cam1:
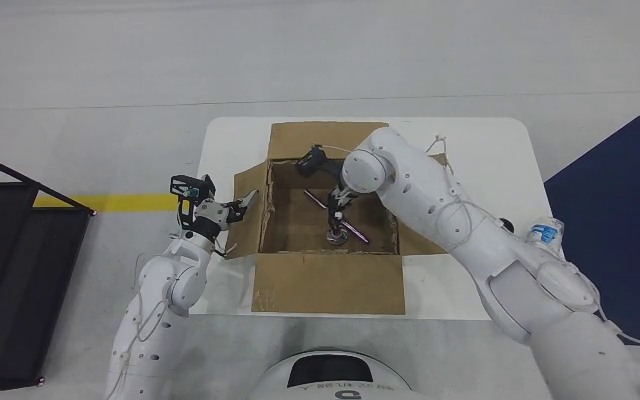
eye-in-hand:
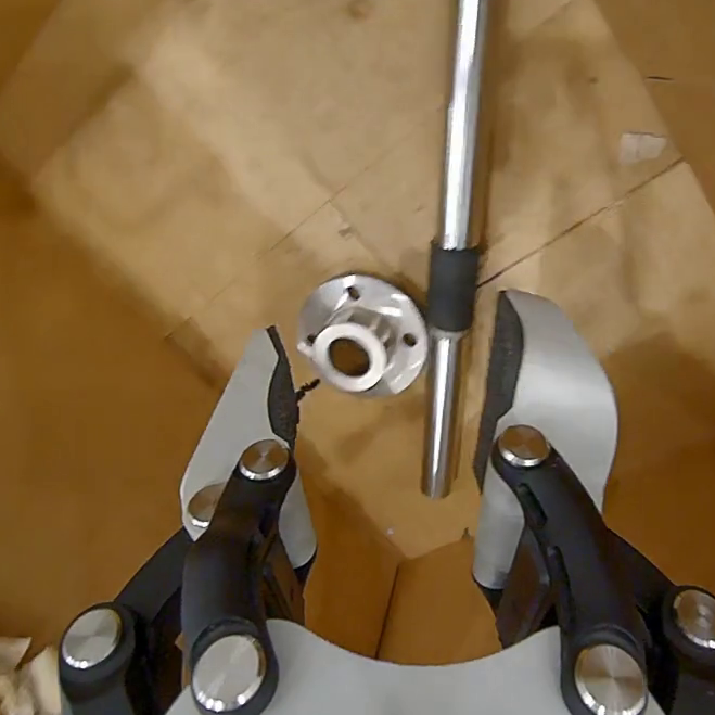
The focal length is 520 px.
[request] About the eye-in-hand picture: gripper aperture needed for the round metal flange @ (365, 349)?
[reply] 56mm
